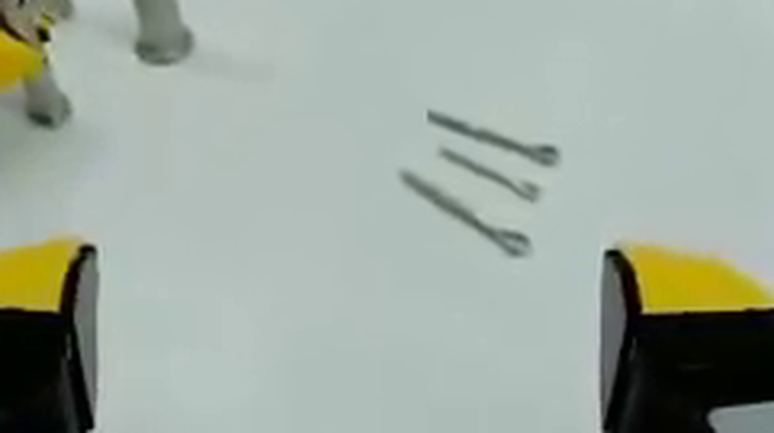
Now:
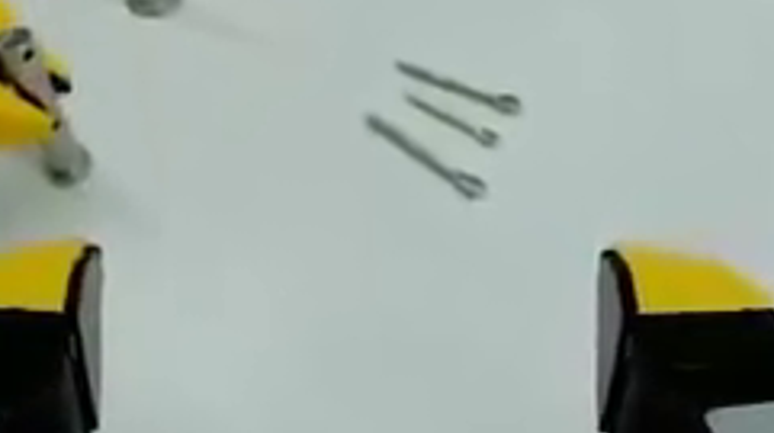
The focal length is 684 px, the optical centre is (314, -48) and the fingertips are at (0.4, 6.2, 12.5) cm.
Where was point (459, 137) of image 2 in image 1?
[499, 191]
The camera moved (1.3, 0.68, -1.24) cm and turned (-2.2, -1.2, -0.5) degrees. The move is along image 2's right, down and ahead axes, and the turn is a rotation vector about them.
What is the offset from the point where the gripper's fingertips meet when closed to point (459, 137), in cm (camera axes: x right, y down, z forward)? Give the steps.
Match in image 1: (499, 191)
Lens distortion: too large to triangulate
Depth ≈ 23.3 cm
Right of the camera ≈ 5.1 cm
Down from the camera ≈ 6.6 cm
From the fingertips = (right, down, depth) - fingertips = (5.1, 6.6, 23.3) - (0.4, 6.2, 12.5) = (4.7, 0.4, 10.8) cm
If I closed now, would that point be between the fingertips? no
